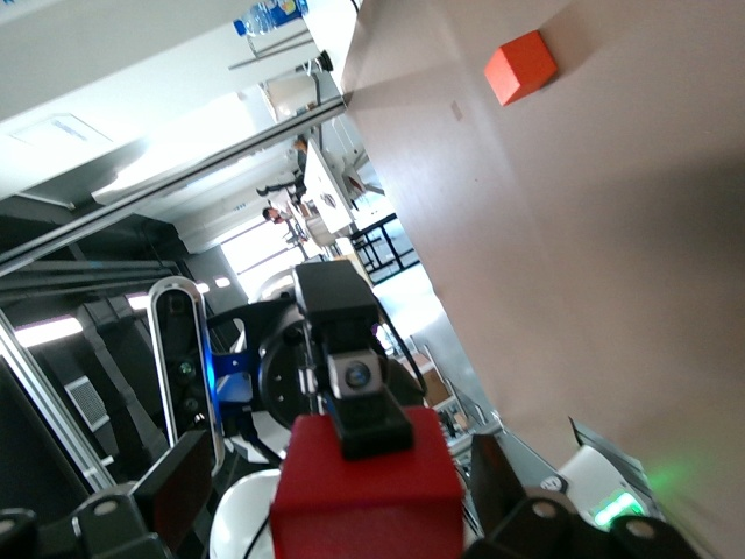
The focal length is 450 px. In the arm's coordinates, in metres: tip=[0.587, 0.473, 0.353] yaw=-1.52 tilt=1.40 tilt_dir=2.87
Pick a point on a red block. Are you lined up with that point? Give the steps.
Red block: at (367, 489)
Going straight down, the gripper lands at: (393, 418)
Gap right in the picture ≈ 0.013 m (measured in the arm's xy plane; from this camera angle, the point appears left of the landing spot)
Gap up in the picture ≈ 0.024 m (measured in the arm's xy plane; from this camera angle, the point appears below the landing spot)
Picture right, in the arm's axes = (cos(yaw), sin(yaw)) = (cos(-1.52), sin(-1.52)) = (0.051, -0.999)
Picture up, in the arm's axes = (-sin(yaw), cos(yaw)) = (0.999, 0.051)
Move = gap right × picture right + gap up × picture up = 0.013 × (0.051, -0.999) + 0.024 × (0.999, 0.051) = (0.025, -0.012) m
Goal = tip + move = (0.587, 0.473) + (0.025, -0.012) = (0.612, 0.461) m
Length of the move = √(0.025² + (-0.012)²) = 0.028 m
Lined up (within 0.02 m)? 0.028 ≥ 0.02, so no
